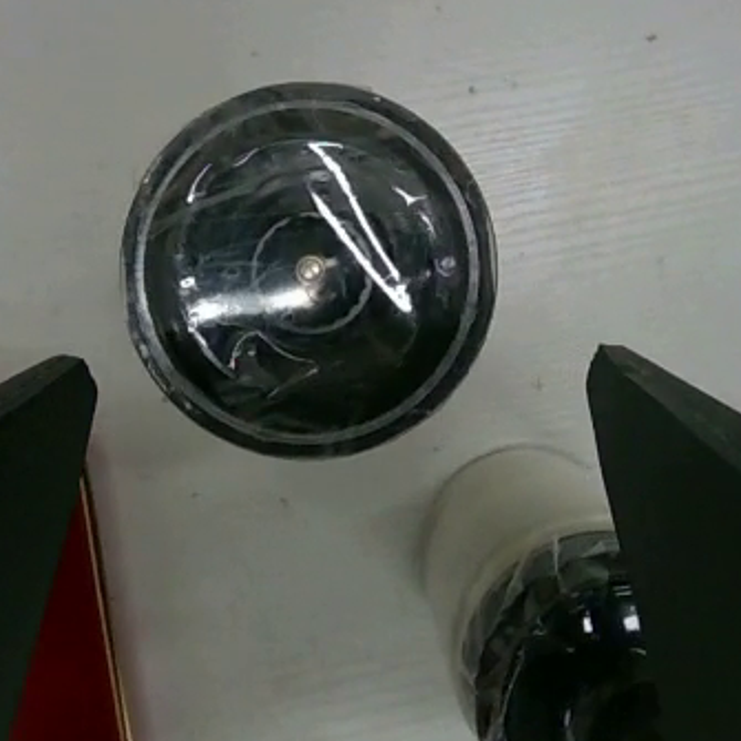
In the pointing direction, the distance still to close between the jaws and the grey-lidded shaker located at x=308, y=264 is 0.010 metres.
